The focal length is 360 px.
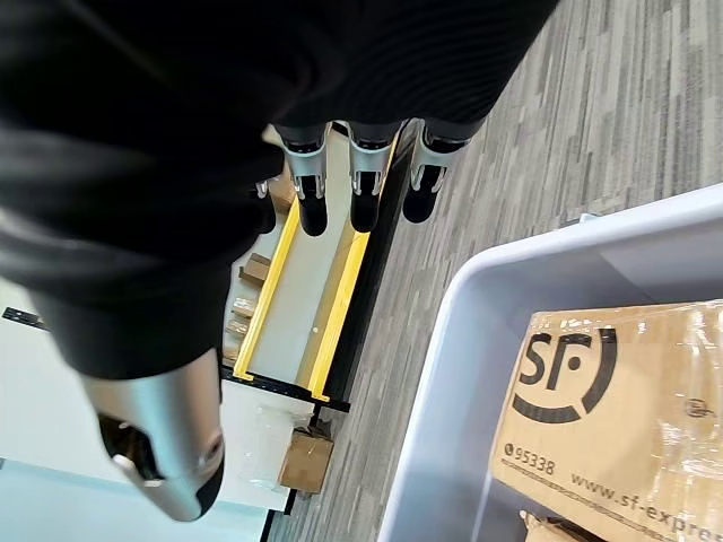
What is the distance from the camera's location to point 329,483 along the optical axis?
1.516 m

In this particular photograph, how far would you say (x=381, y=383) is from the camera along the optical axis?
53.12 inches

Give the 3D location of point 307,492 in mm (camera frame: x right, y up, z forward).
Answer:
(-171, -956, 1673)

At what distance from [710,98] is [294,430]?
1628 mm

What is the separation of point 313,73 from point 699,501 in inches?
9.73

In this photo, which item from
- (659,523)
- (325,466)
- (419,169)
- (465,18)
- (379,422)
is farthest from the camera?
(325,466)

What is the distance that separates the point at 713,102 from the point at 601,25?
46.0cm

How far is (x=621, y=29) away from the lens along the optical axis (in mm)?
825

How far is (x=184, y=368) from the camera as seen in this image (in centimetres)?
8.4

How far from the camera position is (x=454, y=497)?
343 mm

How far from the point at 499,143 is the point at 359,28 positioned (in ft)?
4.112

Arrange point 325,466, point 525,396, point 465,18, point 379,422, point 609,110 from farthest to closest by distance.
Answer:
point 325,466 > point 379,422 > point 609,110 > point 525,396 > point 465,18

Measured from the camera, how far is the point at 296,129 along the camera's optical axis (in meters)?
0.106

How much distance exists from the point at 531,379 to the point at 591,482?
84 millimetres

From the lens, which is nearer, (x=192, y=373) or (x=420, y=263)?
(x=192, y=373)

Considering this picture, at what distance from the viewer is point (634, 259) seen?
0.213 m

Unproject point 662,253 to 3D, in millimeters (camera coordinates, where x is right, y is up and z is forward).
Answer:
(177, 20, 198)

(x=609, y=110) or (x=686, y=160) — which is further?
(x=609, y=110)

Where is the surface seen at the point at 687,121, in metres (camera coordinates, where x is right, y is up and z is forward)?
(0.612, 0.300, 0.624)

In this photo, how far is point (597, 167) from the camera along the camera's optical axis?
771mm

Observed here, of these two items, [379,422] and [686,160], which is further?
[379,422]

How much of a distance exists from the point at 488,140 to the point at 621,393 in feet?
3.877

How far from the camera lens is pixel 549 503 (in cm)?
24.0
